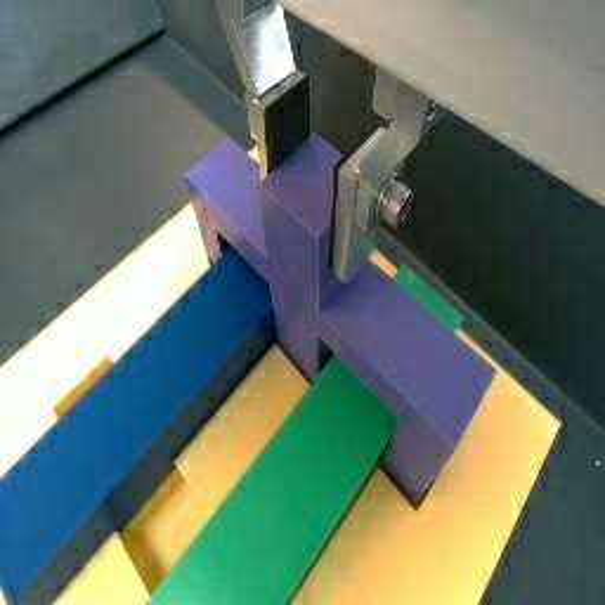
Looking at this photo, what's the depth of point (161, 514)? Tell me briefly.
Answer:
Depth: 19.3 cm.
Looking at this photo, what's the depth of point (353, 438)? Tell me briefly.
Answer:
Depth: 16.1 cm.
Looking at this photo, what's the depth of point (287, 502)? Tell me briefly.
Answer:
Depth: 15.0 cm.
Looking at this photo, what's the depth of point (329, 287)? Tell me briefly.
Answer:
Depth: 15.1 cm.
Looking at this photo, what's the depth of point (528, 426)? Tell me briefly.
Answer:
Depth: 19.0 cm.
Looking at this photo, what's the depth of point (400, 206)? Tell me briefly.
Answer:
Depth: 11.2 cm.
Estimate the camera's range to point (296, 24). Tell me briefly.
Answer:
28.9 cm from the camera.
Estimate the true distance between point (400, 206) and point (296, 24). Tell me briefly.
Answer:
The distance is about 23.0 cm.
